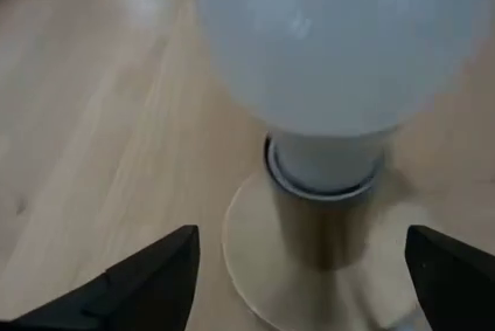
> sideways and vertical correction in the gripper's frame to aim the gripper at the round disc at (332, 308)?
Right 1.8cm, then down 5.7cm.
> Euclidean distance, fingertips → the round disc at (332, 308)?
7.3cm.
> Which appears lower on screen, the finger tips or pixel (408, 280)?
Pixel (408, 280).
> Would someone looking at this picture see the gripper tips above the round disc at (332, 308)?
Yes.
